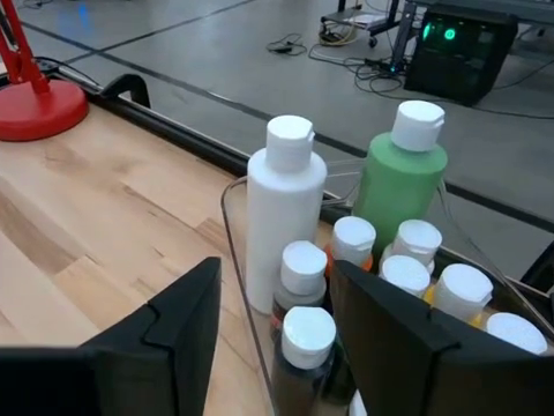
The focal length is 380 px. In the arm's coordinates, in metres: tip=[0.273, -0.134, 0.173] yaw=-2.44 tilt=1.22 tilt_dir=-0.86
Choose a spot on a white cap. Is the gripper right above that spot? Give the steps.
White cap: at (420, 116)
Where the gripper would land: below the image
Offset right in the image ≈ 0.095 m
Offset up in the image ≈ 0.136 m
Image right, in the arm's axes = (cos(yaw), sin(yaw)) = (cos(-2.44), sin(-2.44)) = (-0.764, -0.645)
Image up, in the arm's axes = (-sin(yaw), cos(yaw)) = (0.645, -0.764)
Move = offset right × image right + offset up × image up = 0.095 × (-0.764, -0.645) + 0.136 × (0.645, -0.764) = (0.015, -0.165) m
New position = tip + move = (0.273, -0.134) + (0.015, -0.165) = (0.288, -0.299) m
Length of the move = √(0.015² + (-0.165)²) = 0.166 m
Lined up (within 0.02 m)? 0.166 ≥ 0.02, so no
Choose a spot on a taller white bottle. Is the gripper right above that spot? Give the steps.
Taller white bottle: at (286, 169)
Where the gripper would land: below the image
Offset right in the image ≈ 0.013 m
Offset up in the image ≈ 0.112 m
Image right, in the arm's axes = (cos(yaw), sin(yaw)) = (cos(-2.44), sin(-2.44)) = (-0.764, -0.645)
Image up, in the arm's axes = (-sin(yaw), cos(yaw)) = (0.645, -0.764)
Move = offset right × image right + offset up × image up = 0.013 × (-0.764, -0.645) + 0.112 × (0.645, -0.764) = (0.062, -0.094) m
New position = tip + move = (0.273, -0.134) + (0.062, -0.094) = (0.335, -0.228) m
Length of the move = √(0.062² + (-0.094)²) = 0.113 m
Lined up (within 0.02 m)? 0.113 ≥ 0.02, so no
